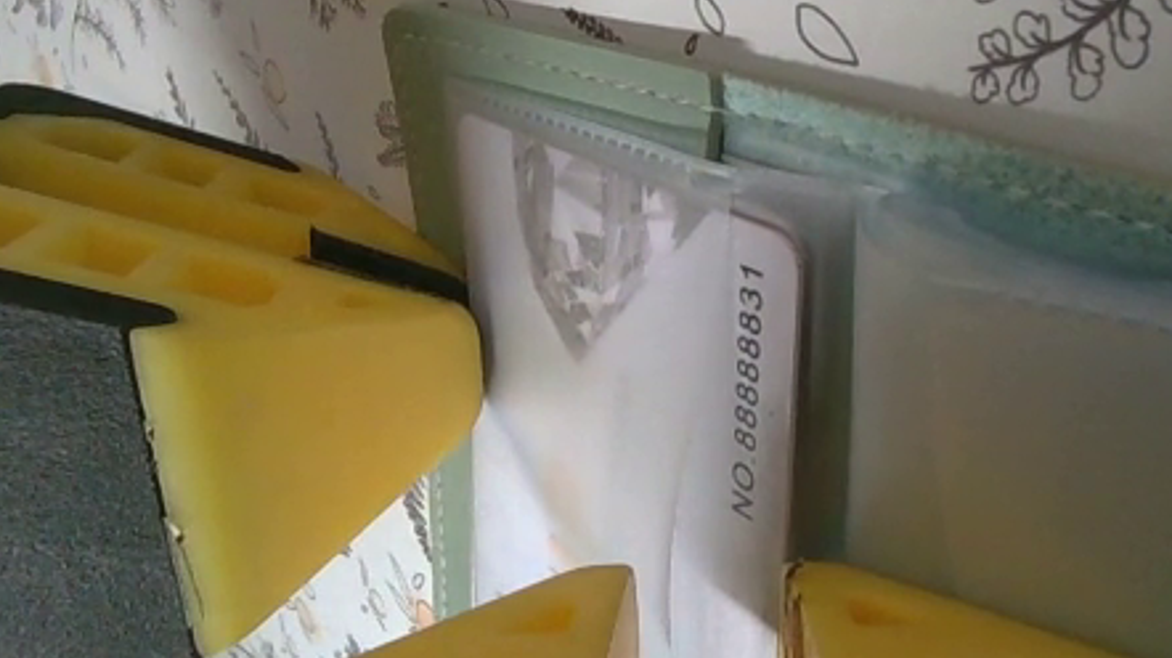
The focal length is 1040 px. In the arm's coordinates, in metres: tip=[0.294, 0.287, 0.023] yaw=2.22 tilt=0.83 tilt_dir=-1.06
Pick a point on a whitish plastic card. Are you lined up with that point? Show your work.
Whitish plastic card: at (640, 351)
Where the gripper would land if lowered vertically: (734, 597)
Offset right in the image ≈ -0.013 m
Offset up in the image ≈ 0.021 m
Image right, in the arm's axes = (cos(yaw), sin(yaw)) = (cos(2.22), sin(2.22)) = (-0.605, 0.797)
Image up, in the arm's axes = (-sin(yaw), cos(yaw)) = (-0.797, -0.605)
Move = offset right × image right + offset up × image up = -0.013 × (-0.605, 0.797) + 0.021 × (-0.797, -0.605) = (-0.009, -0.023) m
New position = tip + move = (0.294, 0.287) + (-0.009, -0.023) = (0.285, 0.264) m
Distance to move = √((-0.009)² + (-0.023)²) = 0.025 m
Lined up (within 0.02 m)? 0.025 ≥ 0.02, so no
